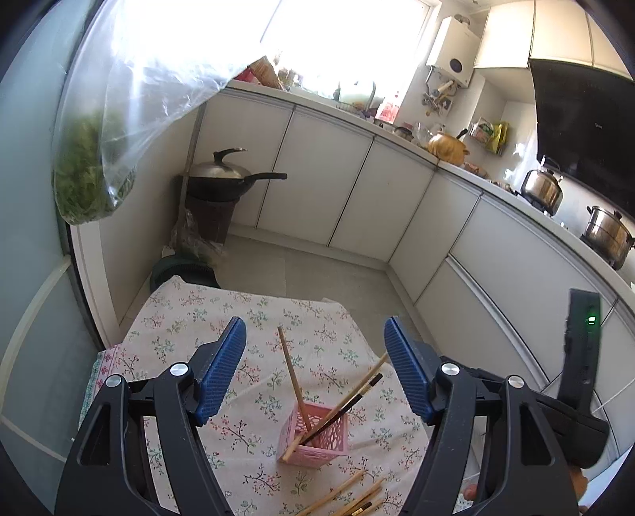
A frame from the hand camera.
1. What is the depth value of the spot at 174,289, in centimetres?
About 49.2 centimetres.
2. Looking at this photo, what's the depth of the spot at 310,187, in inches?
About 45.4 inches.
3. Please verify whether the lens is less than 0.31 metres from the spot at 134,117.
Yes.
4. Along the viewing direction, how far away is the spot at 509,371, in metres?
About 0.558 metres.
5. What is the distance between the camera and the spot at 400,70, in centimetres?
About 129.1 centimetres.
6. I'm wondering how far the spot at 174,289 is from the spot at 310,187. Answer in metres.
About 0.836 metres.
